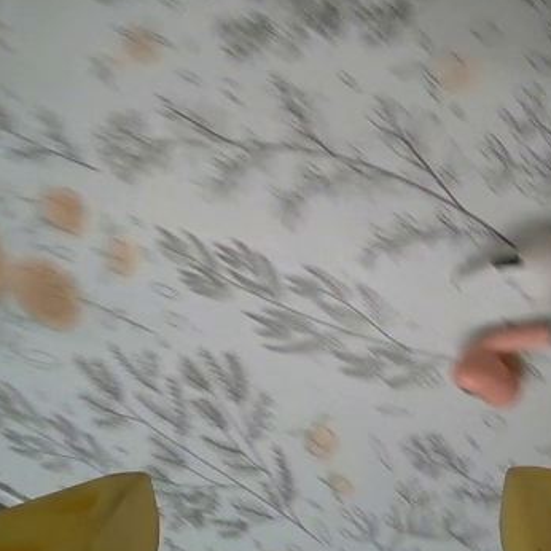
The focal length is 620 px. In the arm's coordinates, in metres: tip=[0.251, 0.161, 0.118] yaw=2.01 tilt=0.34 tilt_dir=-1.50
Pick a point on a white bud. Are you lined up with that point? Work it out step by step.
White bud: pixel (527, 250)
Going straight down, the gripper lands at: (435, 271)
Gap right in the image ~ 0.027 m
Gap up in the image ~ 0.010 m
Image right, in the arm's axes = (cos(yaw), sin(yaw)) = (cos(2.01), sin(2.01)) = (-0.425, 0.905)
Image up, in the arm's axes = (-sin(yaw), cos(yaw)) = (-0.905, -0.425)
Move = gap right * image right + gap up * image up = 0.027 * (-0.425, 0.905) + 0.010 * (-0.905, -0.425) = (-0.021, 0.020) m
Target = tip + move = (0.251, 0.161) + (-0.021, 0.020) = (0.230, 0.181) m
Distance to move = sqrt((-0.021)**2 + 0.020**2) = 0.029 m
Lined up (within 0.02 m)? 0.029 >= 0.02, so no
